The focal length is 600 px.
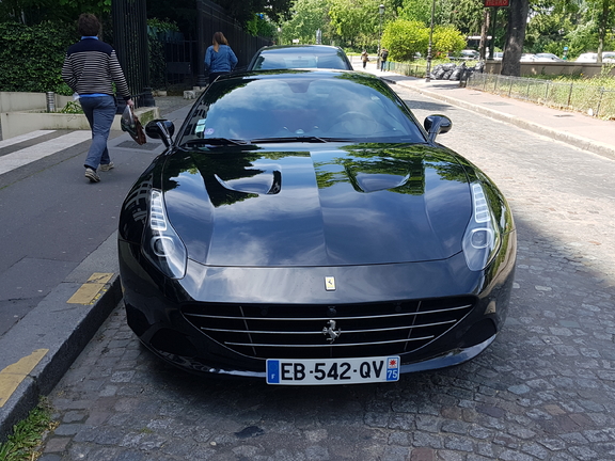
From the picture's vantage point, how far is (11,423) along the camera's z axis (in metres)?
2.52

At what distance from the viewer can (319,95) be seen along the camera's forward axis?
4.33 meters

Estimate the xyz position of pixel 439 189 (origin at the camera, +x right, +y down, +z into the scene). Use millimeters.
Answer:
(692, -216, 3174)

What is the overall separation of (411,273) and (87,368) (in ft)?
5.94

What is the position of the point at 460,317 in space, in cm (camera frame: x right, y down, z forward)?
(68, 39, 269)

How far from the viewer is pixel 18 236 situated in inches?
190

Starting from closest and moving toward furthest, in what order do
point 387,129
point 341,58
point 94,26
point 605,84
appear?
point 387,129 → point 94,26 → point 341,58 → point 605,84

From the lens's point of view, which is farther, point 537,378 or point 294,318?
point 537,378

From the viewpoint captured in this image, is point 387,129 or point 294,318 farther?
point 387,129

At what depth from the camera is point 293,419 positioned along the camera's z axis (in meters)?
2.71

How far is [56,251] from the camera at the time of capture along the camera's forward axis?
179 inches

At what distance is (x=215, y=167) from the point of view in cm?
341

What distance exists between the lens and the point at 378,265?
2.61 meters

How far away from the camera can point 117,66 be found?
6.84 metres

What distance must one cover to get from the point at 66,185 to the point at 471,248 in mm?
5081

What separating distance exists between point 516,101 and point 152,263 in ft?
65.4

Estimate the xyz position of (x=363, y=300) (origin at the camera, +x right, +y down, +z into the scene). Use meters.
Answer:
(0.23, 0.29, 2.50)

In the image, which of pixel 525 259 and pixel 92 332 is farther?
pixel 525 259

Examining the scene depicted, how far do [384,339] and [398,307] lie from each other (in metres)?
0.16

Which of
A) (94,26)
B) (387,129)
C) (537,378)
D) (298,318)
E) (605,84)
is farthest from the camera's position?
(605,84)

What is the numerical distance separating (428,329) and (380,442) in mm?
520

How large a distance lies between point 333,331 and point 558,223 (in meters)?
4.35

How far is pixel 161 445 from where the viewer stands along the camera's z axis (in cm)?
251
